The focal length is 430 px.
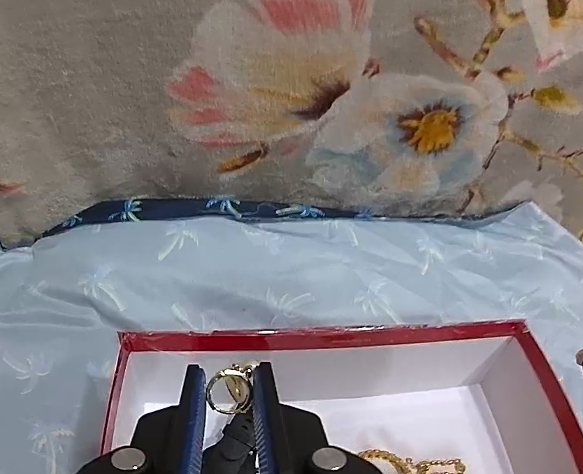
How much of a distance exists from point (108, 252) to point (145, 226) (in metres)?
0.046

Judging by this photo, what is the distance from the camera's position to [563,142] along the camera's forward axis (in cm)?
44.3

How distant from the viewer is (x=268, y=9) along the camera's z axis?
0.307 metres

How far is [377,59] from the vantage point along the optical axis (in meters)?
0.358

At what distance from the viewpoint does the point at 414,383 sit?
35.1 centimetres

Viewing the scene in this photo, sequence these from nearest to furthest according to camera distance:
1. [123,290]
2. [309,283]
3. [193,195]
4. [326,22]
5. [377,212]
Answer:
[326,22] → [123,290] → [309,283] → [193,195] → [377,212]

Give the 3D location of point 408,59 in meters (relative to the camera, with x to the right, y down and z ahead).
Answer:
(0.110, -0.161, 0.360)

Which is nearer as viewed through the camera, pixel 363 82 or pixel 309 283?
pixel 363 82

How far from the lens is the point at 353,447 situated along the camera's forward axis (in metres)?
0.313

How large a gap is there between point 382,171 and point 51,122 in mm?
344

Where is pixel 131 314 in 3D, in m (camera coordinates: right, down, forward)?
(-0.143, 0.070, 0.365)

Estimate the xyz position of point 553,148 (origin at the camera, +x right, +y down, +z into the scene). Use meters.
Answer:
(0.327, -0.111, 0.451)

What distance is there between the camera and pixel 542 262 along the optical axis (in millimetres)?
485

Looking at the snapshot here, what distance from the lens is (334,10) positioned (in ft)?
1.035

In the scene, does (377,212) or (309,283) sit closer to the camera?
(309,283)

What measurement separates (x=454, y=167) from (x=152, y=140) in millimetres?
330

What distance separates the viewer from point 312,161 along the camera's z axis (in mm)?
443

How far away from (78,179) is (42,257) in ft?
0.302

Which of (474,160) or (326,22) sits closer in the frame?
(326,22)

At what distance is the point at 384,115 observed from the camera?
1.329 ft

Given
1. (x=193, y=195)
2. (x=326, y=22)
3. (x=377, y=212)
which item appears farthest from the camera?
(x=377, y=212)

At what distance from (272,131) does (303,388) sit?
0.775 feet

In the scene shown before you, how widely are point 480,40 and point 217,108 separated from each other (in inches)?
10.09
